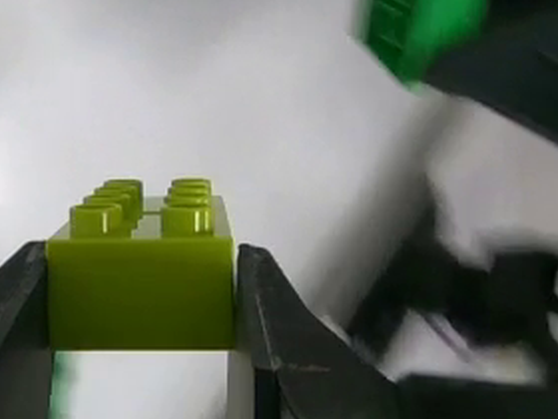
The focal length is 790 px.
The z-distance from the camera to the spot at column 537, row 98 is 26.4 cm.
The z-distance from the camera to the spot at column 260, row 100 is 51.2 cm.
The z-distance from the camera to the spot at column 152, row 228 is 14.3 cm.
The z-distance from the camera to the spot at column 66, row 80 is 36.8 cm.
The z-distance from the camera to the spot at column 427, row 258 is 67.5 cm.
The z-distance from the camera to the spot at column 42, row 68 is 35.5 cm.
Seen from the camera, the spot at column 38, row 386 lies at a depth of 12.8 cm.
